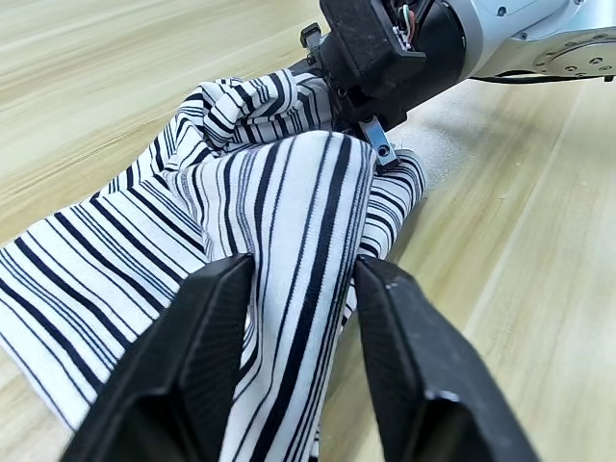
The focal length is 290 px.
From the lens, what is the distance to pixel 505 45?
166 millimetres

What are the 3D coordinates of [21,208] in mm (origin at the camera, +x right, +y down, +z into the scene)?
(-180, -24, 179)

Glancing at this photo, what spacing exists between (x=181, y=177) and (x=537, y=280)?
217mm

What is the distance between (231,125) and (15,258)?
13.3 cm

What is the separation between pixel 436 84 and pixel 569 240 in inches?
5.37

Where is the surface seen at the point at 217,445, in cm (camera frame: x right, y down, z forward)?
(-2.2, 4.6, 6.8)

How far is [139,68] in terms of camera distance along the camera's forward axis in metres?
0.298

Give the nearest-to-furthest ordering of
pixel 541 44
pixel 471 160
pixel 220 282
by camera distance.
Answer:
pixel 220 282 → pixel 541 44 → pixel 471 160

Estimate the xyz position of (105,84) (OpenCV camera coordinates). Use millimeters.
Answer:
(-198, -157, 279)

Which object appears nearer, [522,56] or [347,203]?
[347,203]

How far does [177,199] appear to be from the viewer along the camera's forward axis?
17.8 centimetres

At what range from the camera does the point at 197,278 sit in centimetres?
7.5

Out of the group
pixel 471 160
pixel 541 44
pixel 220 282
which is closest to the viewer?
pixel 220 282

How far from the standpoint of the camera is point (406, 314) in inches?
2.49

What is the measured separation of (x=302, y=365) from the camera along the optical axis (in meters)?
0.091

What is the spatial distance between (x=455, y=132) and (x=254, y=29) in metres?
0.287

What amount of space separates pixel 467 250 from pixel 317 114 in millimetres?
125

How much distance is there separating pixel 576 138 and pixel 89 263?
39.4cm

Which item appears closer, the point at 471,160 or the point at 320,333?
the point at 320,333

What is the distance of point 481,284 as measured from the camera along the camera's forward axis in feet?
0.563

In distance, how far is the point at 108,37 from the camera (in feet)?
1.131

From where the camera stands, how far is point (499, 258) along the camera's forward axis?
18.3cm

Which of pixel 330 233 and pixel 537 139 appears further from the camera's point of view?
pixel 537 139
